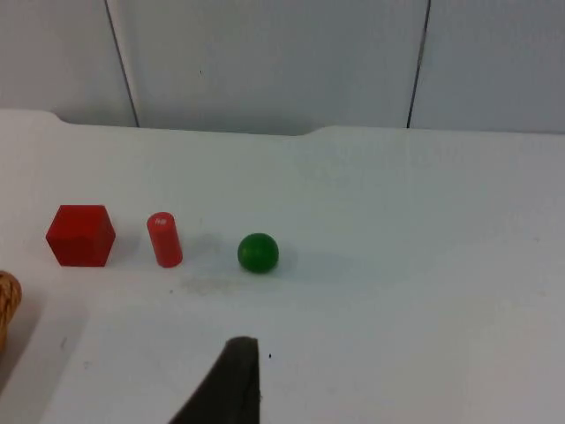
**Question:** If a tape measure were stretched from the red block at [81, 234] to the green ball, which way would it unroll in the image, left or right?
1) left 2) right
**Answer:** 2

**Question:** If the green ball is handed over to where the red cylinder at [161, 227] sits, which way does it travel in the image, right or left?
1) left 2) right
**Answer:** 1

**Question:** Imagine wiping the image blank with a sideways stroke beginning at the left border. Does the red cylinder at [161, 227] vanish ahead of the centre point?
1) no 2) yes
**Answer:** 2

